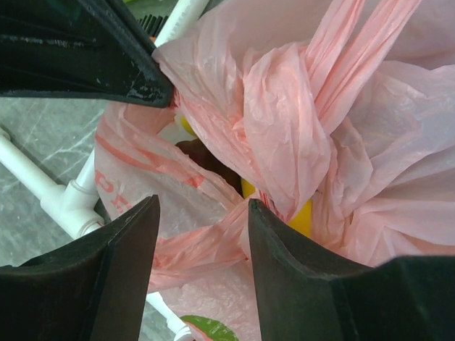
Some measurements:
The approach depth from the fingertips to the bag at 347,130 is about 29 mm.
The lateral move that lines the hand up with the bag at 347,130 is 70 mm to the right.
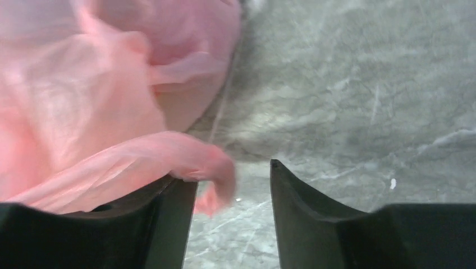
The approach depth from the fingertips to the pink plastic bag at 104,58 is about 44 mm.
The lateral move that lines the hand up with the pink plastic bag at 104,58 is 76 mm to the left.
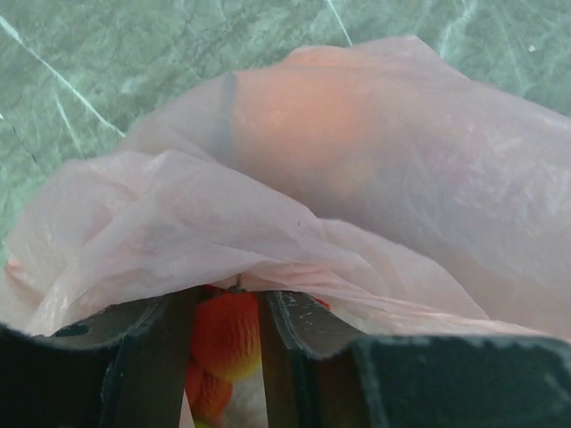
The approach depth from the fingertips to the pink plastic bag at 344,174 is about 94 mm.
The lateral move that lines the hand up with the pink plastic bag at 344,174 is 70 mm to the right.
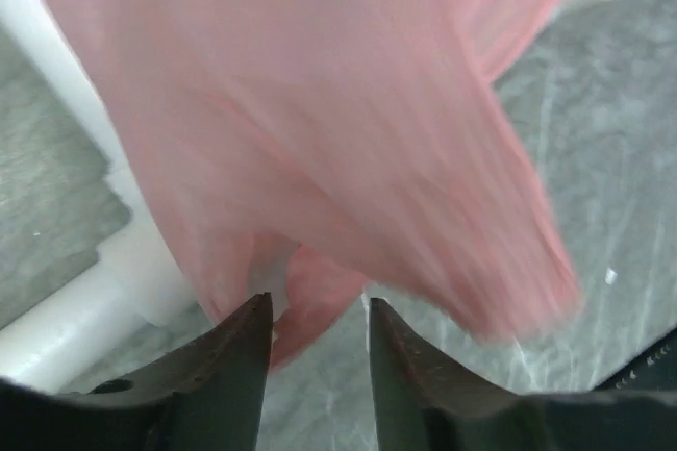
The approach depth from the fingertips to the pink plastic bag at 273,203 is about 20 mm.
The lateral move that lines the hand up with the pink plastic bag at 273,203 is 14 mm to the left.
